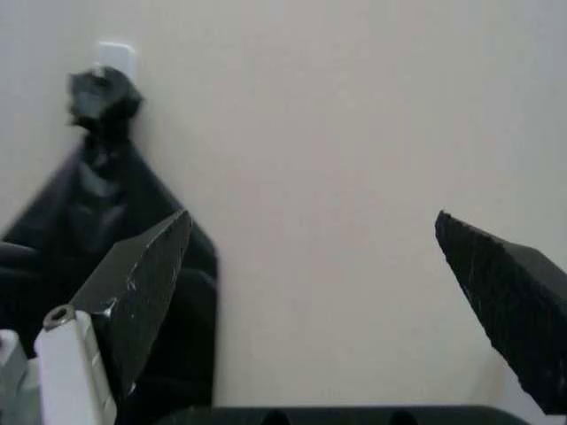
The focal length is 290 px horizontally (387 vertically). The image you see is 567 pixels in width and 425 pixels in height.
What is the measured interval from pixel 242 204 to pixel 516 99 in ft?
1.215

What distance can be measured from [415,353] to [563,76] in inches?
12.94

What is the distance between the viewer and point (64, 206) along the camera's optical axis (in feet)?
1.208

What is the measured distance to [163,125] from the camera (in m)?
0.378

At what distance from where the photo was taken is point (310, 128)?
0.374 meters

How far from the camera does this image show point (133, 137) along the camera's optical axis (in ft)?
1.253

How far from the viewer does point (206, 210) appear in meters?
0.387

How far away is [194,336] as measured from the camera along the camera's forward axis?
15.02 inches

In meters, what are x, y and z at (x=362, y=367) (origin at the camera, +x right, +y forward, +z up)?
(0.117, 0.402, -0.159)

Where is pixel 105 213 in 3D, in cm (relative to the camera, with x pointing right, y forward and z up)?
(-22.1, 36.6, 0.3)

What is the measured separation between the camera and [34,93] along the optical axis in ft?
1.236

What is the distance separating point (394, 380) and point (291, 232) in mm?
215

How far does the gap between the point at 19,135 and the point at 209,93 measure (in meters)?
0.260

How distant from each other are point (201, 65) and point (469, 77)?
0.344 metres

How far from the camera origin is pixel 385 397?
1.328 feet

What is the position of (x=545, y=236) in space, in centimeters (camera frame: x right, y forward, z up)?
(35.7, 38.1, -2.0)

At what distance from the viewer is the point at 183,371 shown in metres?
0.386

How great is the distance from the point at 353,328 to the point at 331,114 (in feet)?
0.720
